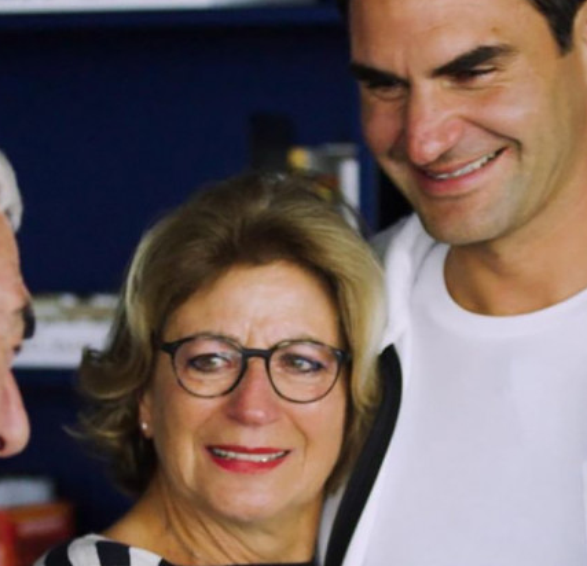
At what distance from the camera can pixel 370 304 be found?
6.52ft

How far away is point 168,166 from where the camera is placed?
3.06 meters

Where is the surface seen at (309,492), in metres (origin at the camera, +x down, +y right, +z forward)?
(0.27, 0.02, 1.95)

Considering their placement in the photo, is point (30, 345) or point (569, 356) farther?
point (30, 345)

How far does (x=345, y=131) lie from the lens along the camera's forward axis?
2.94m

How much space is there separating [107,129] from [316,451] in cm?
131

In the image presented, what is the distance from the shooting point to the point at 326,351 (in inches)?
76.9

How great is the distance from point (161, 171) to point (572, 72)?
48.6 inches

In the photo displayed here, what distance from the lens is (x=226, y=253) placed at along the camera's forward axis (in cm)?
194

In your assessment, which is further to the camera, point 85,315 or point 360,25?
point 85,315

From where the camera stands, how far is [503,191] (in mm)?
1944

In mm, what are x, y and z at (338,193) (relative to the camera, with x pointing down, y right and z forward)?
(-132, 66, 2244)

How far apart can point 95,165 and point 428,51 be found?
1320 mm

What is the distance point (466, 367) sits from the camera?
6.48 feet

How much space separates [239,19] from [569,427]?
1.03m

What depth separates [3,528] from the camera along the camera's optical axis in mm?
2829

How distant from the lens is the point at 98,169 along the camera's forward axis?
3101 millimetres

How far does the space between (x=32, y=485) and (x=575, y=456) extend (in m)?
1.43

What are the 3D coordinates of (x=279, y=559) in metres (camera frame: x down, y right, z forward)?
(0.36, -0.02, 1.98)

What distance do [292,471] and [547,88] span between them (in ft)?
1.92

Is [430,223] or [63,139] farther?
[63,139]
